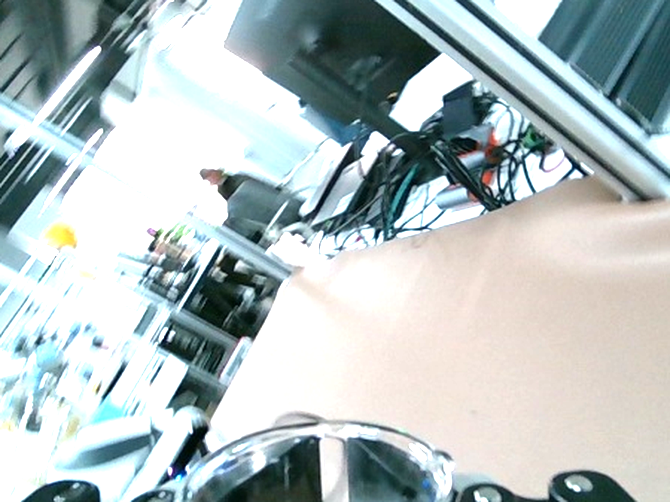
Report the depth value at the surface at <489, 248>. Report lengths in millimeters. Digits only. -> 709
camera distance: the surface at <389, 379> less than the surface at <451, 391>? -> no
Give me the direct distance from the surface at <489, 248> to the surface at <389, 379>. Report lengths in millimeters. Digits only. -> 216
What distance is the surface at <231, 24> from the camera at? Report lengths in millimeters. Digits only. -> 1092
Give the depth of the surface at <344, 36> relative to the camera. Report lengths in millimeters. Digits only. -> 960
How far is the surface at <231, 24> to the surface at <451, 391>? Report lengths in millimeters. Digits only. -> 815
